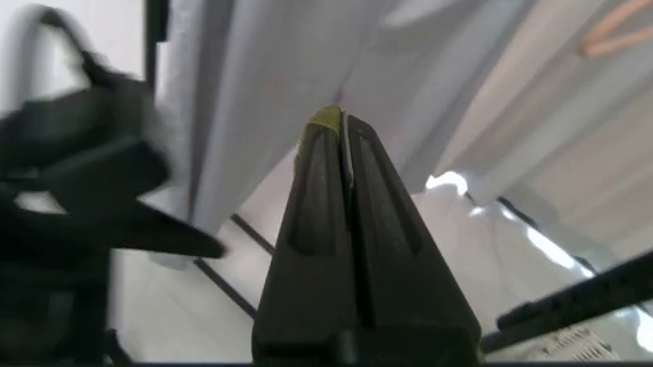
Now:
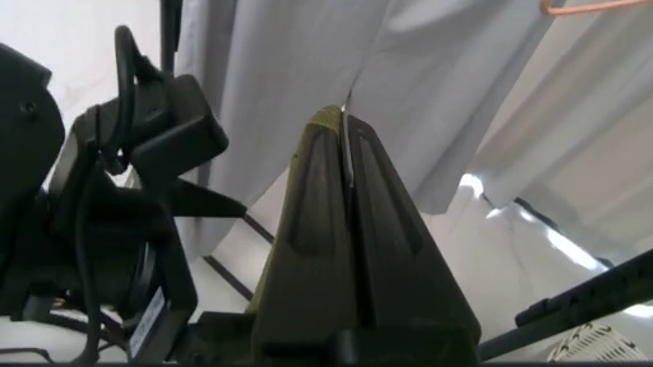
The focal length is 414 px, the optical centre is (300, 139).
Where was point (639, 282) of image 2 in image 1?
[620, 289]
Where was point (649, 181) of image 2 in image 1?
[629, 184]
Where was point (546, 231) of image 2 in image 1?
[527, 230]
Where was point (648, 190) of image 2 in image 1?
[628, 192]
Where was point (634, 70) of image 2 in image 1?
[620, 74]
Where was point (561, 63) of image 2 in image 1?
[549, 64]
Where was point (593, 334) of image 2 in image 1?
[572, 337]
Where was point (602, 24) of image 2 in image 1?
[590, 27]
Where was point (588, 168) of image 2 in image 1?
[571, 170]
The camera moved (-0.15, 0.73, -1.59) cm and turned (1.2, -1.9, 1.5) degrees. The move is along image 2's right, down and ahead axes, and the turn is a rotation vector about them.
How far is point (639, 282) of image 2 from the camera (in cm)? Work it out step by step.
In image 1: (620, 289)
Lens distortion: too large to triangulate
Depth by eye ≈ 44.2 cm
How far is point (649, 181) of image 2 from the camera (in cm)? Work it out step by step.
In image 1: (629, 184)
Lens distortion: too large to triangulate
Depth by eye ≈ 104.1 cm
